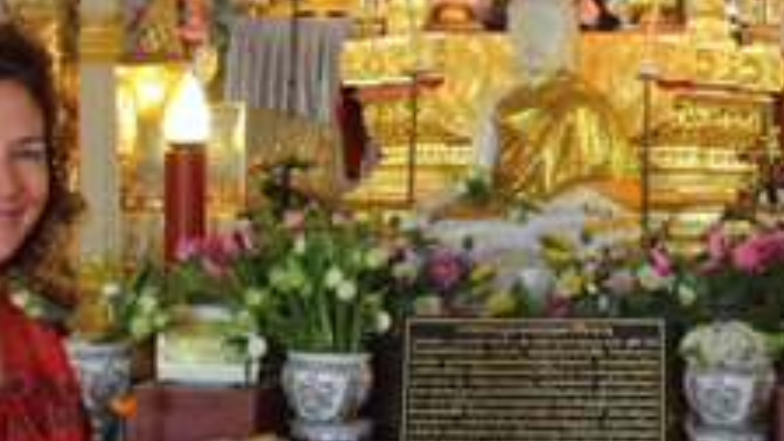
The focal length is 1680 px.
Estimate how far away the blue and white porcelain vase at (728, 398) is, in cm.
324.0
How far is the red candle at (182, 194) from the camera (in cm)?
355.9
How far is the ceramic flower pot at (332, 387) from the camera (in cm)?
328.3
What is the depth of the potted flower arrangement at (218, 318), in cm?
344.1
